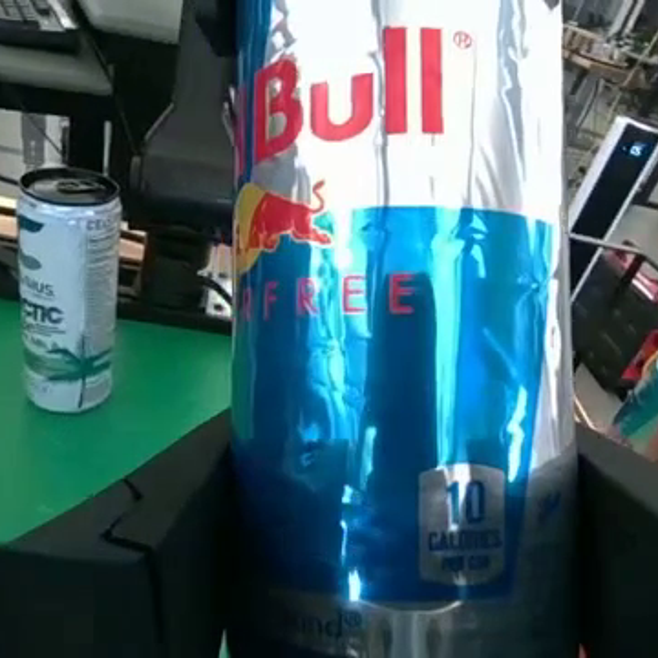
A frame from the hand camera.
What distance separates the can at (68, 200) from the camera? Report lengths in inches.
12.9 inches
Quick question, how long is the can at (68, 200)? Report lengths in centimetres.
15.9 centimetres
